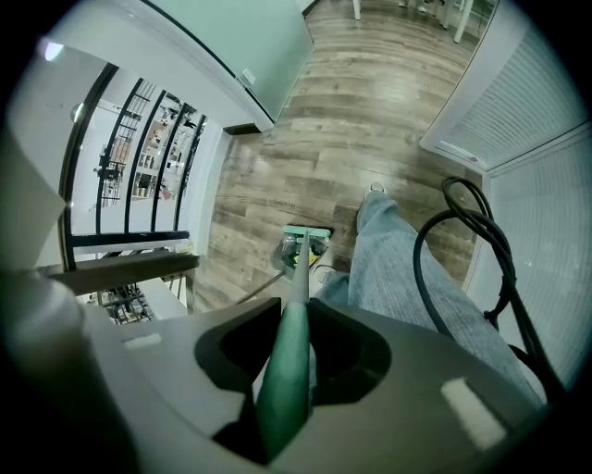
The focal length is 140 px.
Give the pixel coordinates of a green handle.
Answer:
(288,355)

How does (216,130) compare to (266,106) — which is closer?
(266,106)

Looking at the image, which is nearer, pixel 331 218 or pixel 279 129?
pixel 331 218

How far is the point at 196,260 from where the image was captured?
1.069 metres

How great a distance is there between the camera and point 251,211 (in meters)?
0.890

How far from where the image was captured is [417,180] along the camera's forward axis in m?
0.569

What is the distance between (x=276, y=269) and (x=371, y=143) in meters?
0.911

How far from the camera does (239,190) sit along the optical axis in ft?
3.028

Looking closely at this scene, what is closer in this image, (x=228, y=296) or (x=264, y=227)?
(x=264, y=227)

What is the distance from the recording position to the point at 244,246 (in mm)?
914

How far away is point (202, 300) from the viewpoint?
112.4 centimetres

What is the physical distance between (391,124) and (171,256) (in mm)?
1717

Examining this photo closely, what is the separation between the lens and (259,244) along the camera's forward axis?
0.874 metres

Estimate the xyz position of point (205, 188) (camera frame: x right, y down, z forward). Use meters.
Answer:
(-0.677, -0.327, 0.919)

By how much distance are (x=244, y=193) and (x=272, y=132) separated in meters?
0.456

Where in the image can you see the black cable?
(503, 254)

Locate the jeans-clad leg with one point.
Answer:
(397, 277)

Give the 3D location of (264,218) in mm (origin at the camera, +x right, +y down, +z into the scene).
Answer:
(-201, -82, 858)

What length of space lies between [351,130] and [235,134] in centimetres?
86.6

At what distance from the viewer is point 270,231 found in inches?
33.20
